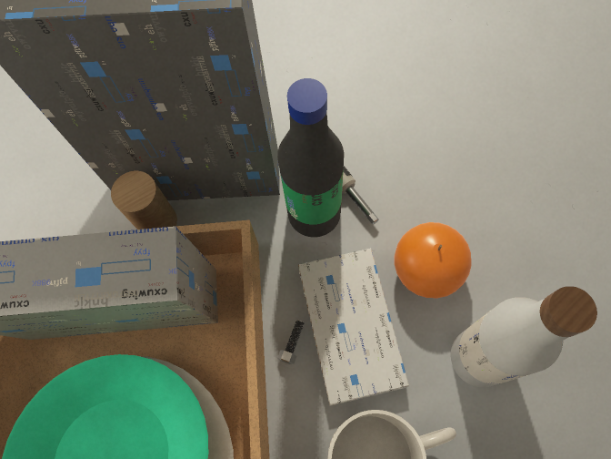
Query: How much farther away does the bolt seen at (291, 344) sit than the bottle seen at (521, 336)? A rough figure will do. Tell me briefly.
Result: About 17 cm.
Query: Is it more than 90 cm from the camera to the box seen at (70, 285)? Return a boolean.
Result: false
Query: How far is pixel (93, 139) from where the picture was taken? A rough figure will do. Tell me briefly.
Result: Estimated at 51 cm.
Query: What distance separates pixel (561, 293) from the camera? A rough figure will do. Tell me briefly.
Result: 35 cm.
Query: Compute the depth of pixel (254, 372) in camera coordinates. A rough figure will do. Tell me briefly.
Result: Somewhere near 50 cm.
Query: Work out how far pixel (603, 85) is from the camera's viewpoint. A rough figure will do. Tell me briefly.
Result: Around 67 cm.
